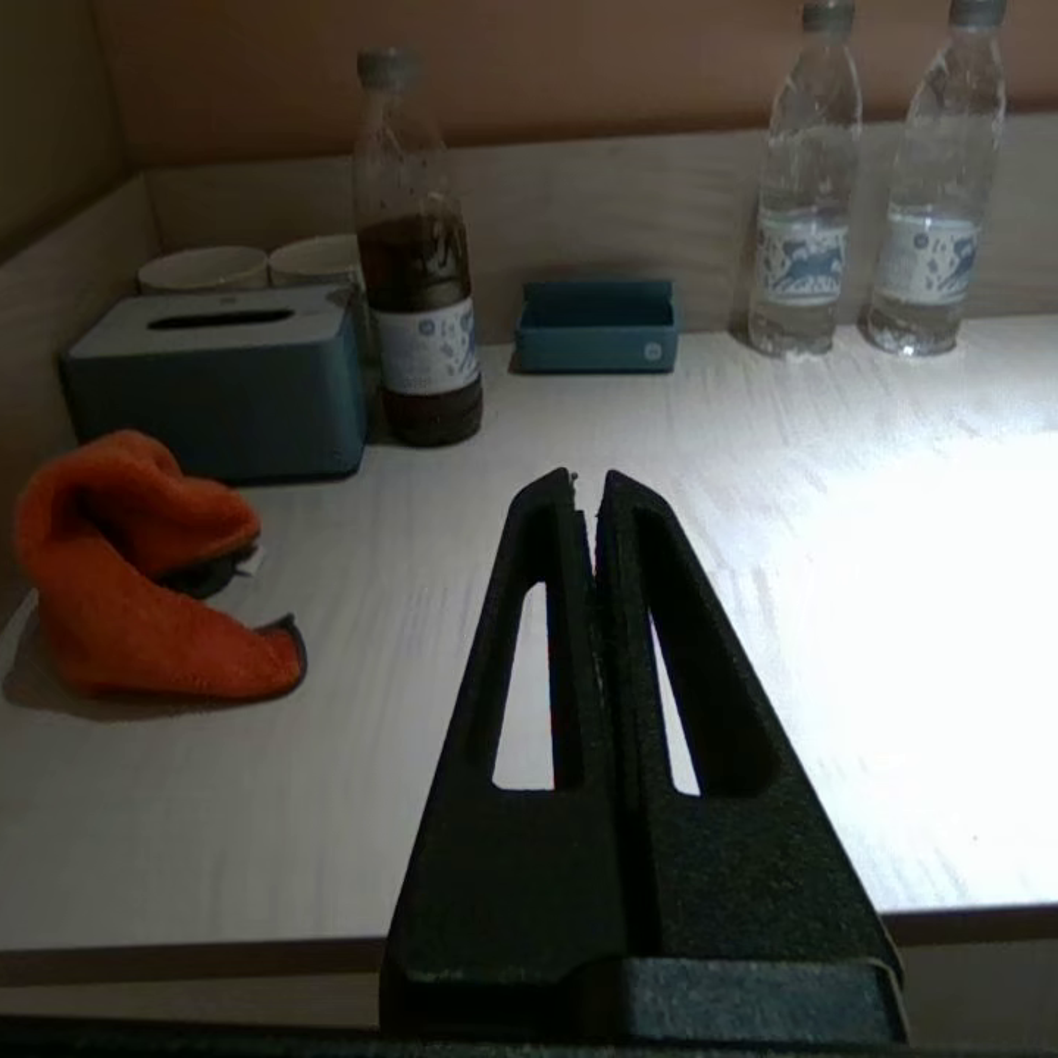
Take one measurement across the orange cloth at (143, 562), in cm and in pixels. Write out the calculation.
True size ~ 12.7 cm
Edge pixels: (98, 438), (194, 702)
Size in the image = sqrt((194 - 98)**2 + (702 - 438)**2) = 281 px
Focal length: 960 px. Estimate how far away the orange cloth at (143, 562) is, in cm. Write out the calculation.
Distance = focal length * true size / size in the image = 960 * 12.7 / 281 = 43.4 cm
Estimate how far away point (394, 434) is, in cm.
62.4
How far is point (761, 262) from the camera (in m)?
0.686
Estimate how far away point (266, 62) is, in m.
0.658
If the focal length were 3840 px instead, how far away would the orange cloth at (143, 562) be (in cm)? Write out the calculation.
Distance = focal length * true size / size in the image = 3840 * 12.7 / 281 = 173.6 cm
